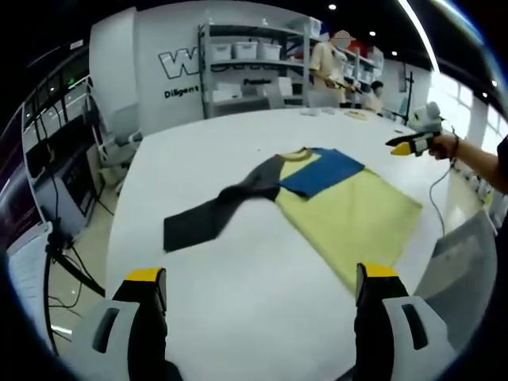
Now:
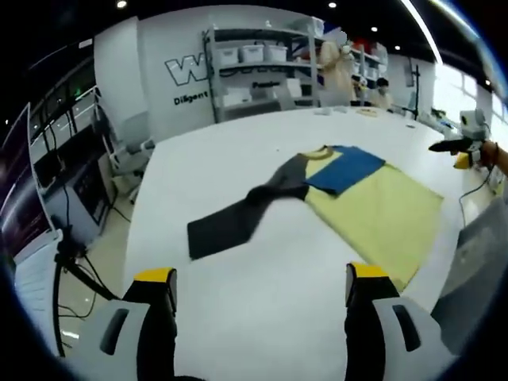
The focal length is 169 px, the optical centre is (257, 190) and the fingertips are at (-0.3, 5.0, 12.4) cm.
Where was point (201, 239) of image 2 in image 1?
[176, 233]
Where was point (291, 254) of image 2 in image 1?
[256, 252]
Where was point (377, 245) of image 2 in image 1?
[343, 250]
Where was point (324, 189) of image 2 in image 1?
[295, 191]
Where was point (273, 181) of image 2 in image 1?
[246, 181]
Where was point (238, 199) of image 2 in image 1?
[211, 198]
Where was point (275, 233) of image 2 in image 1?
[244, 232]
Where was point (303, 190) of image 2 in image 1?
[274, 192]
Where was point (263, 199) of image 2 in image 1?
[234, 199]
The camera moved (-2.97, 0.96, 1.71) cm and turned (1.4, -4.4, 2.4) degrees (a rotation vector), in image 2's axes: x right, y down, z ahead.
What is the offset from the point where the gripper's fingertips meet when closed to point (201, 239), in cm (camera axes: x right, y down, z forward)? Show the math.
Match in image 1: (176, 233)
Lens distortion: too large to triangulate
Depth ≈ 27.7 cm
Right of the camera ≈ -9.9 cm
Down from the camera ≈ 8.6 cm
Offset = (right, down, depth) − fingertips = (-9.9, 8.6, 27.7) − (-0.3, 5.0, 12.4) = (-9.6, 3.6, 15.3) cm
Would the fingertips close on that exact spot? no
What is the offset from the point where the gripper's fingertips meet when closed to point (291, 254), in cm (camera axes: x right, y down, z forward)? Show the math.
Match in image 1: (256, 252)
Lens distortion: too large to triangulate
Depth ≈ 24.2 cm
Right of the camera ≈ 5.2 cm
Down from the camera ≈ 9.9 cm
Offset = (right, down, depth) − fingertips = (5.2, 9.9, 24.2) − (-0.3, 5.0, 12.4) = (5.5, 4.9, 11.8) cm
Would the fingertips close on that exact spot? no
